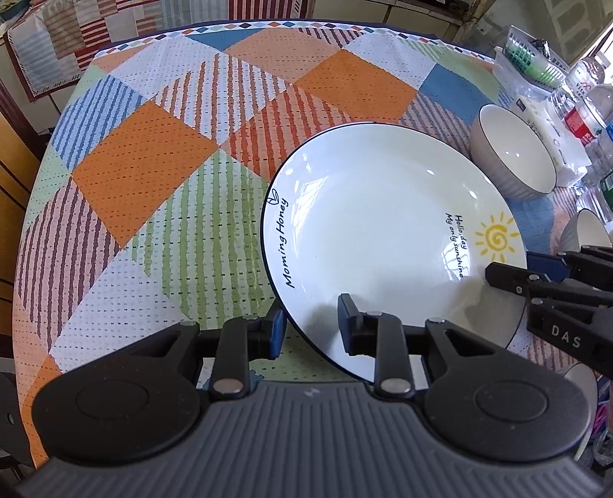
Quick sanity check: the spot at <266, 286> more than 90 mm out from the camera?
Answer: yes
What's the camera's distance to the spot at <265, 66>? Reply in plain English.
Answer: It's 305 mm away.
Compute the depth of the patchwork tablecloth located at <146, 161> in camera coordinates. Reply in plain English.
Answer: Estimated at 232 mm.
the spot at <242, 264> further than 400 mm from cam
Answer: no
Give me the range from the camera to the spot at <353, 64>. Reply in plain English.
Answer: 330 mm.
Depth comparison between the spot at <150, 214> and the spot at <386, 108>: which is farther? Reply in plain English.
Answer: The more distant is the spot at <386, 108>.
